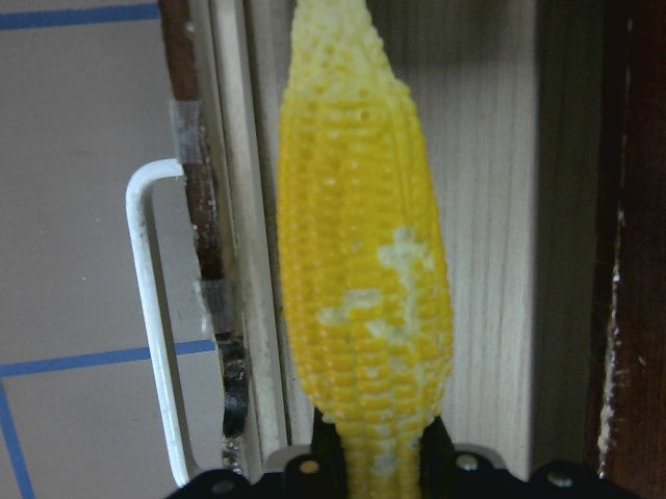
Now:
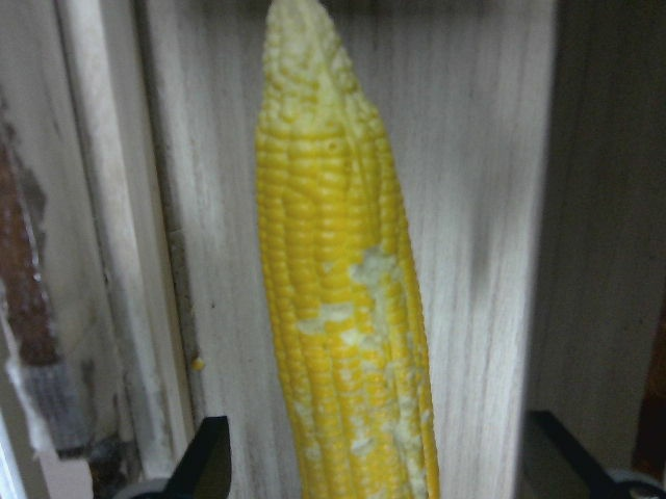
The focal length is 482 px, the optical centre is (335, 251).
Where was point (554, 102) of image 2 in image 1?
[540, 119]
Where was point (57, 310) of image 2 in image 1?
[222, 248]
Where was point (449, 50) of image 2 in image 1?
[459, 86]
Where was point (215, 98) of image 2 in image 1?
hidden
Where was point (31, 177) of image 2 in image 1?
[213, 173]
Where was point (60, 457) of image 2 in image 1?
[217, 339]
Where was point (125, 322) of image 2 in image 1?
[246, 269]
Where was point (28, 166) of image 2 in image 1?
[212, 167]
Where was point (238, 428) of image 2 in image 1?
hidden
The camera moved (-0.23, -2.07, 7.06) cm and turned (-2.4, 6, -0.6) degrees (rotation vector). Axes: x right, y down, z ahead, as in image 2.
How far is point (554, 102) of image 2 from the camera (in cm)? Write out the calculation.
Match in image 1: (540, 119)
Lens distortion: small
Without the rotation = (540, 119) rotated by (2.4, -6, 0.6) degrees = (486, 104)
Shift in x = 486 - 554 = -68 px
Pixels from centre = 486 - 335 = 151 px
Depth = (focal length * move right - pixels from centre * move ahead) / shift = (482 * (-0.23) - 151 * 7.06) / (-68) = (-110.86 - 1066.06) / (-68) = -1176.92 / (-68) = 17.3 cm
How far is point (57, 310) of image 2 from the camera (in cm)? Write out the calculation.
Match in image 1: (222, 248)
Lens distortion: small
Without the rotation = (222, 248) rotated by (2.4, -6, 0.6) degrees = (167, 226)
Shift in x = 167 - 57 = 110 px
Pixels from centre = 167 - 335 = -168 px
Depth = (focal length * move right - pixels from centre * move ahead) / shift = (482 * (-0.23) - (-168) * 7.06) / 110 = (-110.86 - (-1186.08)) / 110 = 1075.22 / 110 = 9.8 cm
